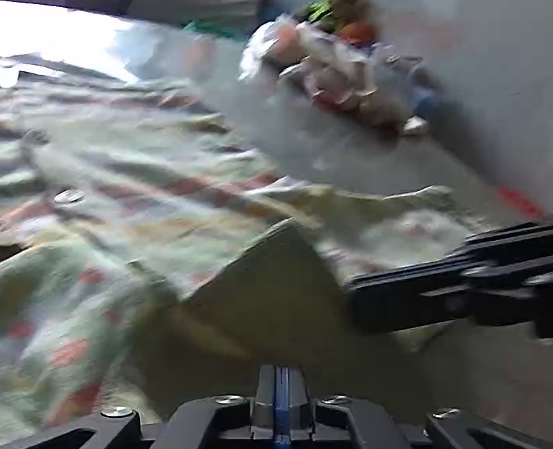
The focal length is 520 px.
In this image, the depth of pixel (x=521, y=66) is roughly 166.0 cm.
Relative to the camera, pixel (x=378, y=9) sits at a depth of 207.7 cm.
Pixel (x=204, y=71) is at a depth of 60.4 cm.
Of pixel (x=457, y=46) and pixel (x=14, y=133), the one with the larger depth is pixel (x=457, y=46).
From the lens, pixel (x=308, y=212) is about 35.3 cm away.
Seen from the camera, pixel (x=10, y=257) lies at a depth of 23.7 cm.
